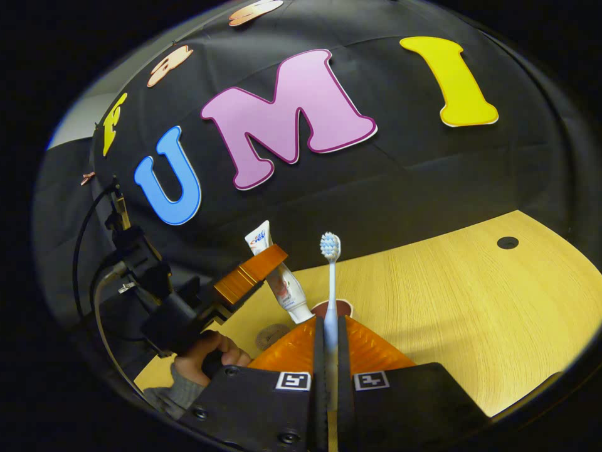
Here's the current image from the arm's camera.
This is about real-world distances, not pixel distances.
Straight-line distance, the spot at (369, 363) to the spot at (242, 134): 0.508 m.
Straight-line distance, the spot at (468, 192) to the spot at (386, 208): 0.213 m.
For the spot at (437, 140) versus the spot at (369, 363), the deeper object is the spot at (437, 140).
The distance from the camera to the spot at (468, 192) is 0.347 m.
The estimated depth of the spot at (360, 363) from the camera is 0.073 m.
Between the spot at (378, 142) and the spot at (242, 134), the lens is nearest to the spot at (378, 142).
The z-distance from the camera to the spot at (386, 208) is 0.435 m.
